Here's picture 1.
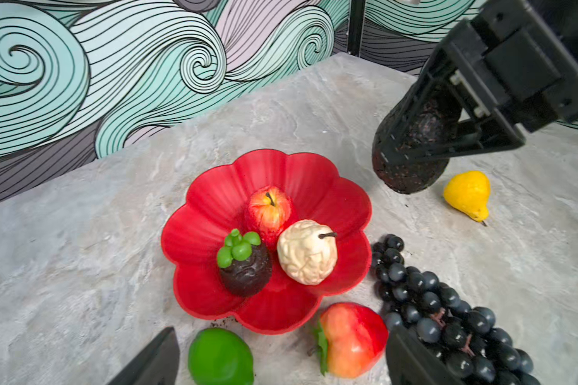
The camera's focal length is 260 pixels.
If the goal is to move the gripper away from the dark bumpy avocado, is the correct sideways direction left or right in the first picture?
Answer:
Left
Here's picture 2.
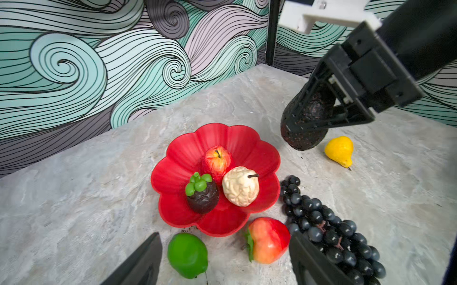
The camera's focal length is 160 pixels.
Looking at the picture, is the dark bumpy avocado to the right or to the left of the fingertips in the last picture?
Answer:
Right
